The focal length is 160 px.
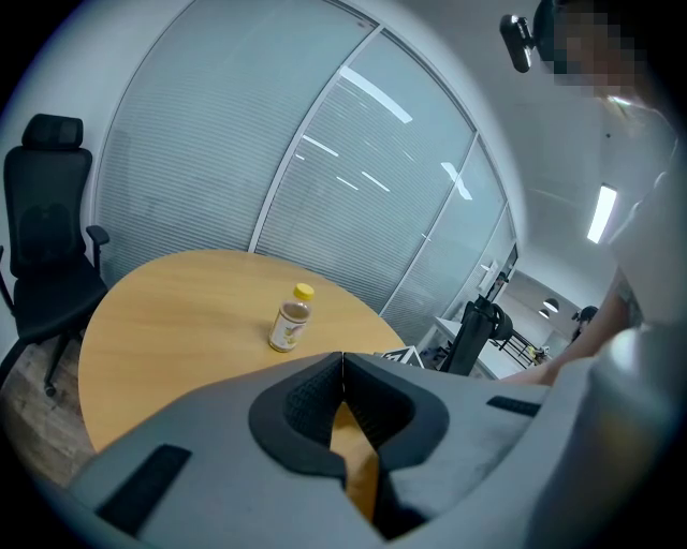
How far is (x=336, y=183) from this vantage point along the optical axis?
81.0cm

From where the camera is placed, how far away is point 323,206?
0.85 metres

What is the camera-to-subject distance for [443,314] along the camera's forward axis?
74.05 inches

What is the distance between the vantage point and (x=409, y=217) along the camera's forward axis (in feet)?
3.46

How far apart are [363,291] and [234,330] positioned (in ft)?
3.19

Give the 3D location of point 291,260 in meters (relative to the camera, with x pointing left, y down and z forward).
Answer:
(0.303, -0.092, 0.927)

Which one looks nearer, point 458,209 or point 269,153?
point 269,153

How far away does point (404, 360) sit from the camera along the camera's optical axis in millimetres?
214

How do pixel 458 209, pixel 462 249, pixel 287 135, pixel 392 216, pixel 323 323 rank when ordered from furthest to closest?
pixel 462 249
pixel 458 209
pixel 392 216
pixel 287 135
pixel 323 323

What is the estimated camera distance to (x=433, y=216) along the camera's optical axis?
3.667ft

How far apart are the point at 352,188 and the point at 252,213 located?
55.7cm

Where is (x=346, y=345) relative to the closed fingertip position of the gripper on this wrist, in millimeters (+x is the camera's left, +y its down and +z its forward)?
(-2, 172, 385)

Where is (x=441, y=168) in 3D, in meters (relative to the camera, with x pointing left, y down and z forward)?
(-0.722, -0.784, 0.952)

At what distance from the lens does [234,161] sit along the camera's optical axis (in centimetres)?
58.9

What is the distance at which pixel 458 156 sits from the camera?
0.94m

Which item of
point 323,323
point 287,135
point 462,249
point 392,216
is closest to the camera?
point 323,323

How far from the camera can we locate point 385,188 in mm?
906

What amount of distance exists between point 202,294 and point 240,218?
1.665ft

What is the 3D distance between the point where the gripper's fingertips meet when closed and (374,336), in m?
0.56

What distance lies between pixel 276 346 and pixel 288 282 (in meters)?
0.38

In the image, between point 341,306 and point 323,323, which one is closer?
point 323,323

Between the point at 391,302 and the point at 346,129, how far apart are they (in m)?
1.30

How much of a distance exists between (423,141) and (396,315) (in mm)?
1456

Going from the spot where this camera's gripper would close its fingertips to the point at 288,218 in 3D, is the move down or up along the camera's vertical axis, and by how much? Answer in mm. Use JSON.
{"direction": "up", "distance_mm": 361}

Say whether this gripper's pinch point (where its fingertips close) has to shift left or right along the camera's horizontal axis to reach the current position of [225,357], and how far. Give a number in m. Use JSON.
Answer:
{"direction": "left", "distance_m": 0.251}

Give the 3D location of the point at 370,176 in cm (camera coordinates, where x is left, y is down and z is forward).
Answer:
(-16.1, -57.5, 84.4)

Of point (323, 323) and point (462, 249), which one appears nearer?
point (323, 323)
